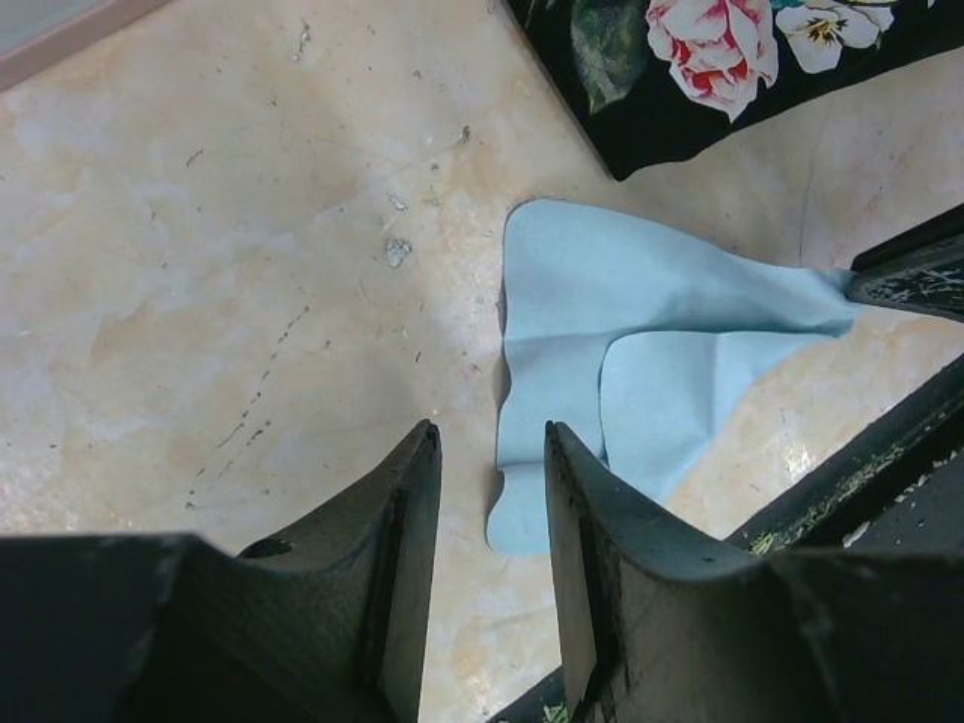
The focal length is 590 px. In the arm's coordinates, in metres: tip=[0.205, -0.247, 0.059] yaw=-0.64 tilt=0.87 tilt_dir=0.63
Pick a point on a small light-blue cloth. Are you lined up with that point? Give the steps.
Small light-blue cloth: at (640, 327)
Spot straight below the gripper: (446, 413)
Offset right in the image ≈ 0.073 m
Offset up in the image ≈ 0.028 m
Image right, in the arm's axes = (cos(yaw), sin(yaw)) = (cos(-0.64), sin(-0.64)) = (0.802, -0.597)
Image up, in the arm's axes = (-sin(yaw), cos(yaw)) = (0.597, 0.802)
Move = offset right × image right + offset up × image up = 0.073 × (0.802, -0.597) + 0.028 × (0.597, 0.802) = (0.075, -0.021) m
Goal = tip + move = (0.205, -0.247) + (0.075, -0.021) = (0.280, -0.268) m
Length of the move = √(0.075² + (-0.021)²) = 0.078 m
Lined up (within 0.02 m)? 0.078 ≥ 0.02, so no
